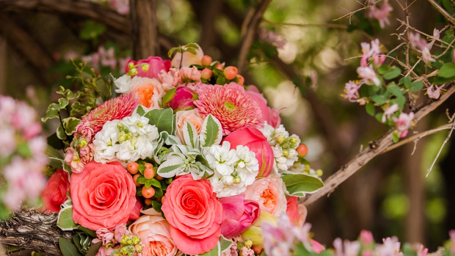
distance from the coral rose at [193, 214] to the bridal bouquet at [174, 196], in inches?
Around 0.9 inches.

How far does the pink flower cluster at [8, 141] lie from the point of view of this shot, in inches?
I'd say 16.0 inches.

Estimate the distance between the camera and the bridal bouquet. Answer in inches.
About 20.3 inches.

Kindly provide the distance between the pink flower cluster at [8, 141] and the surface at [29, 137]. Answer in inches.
Roughly 0.7 inches.

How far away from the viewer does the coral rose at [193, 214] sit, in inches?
The coral rose at [193, 214] sits about 20.2 inches away.

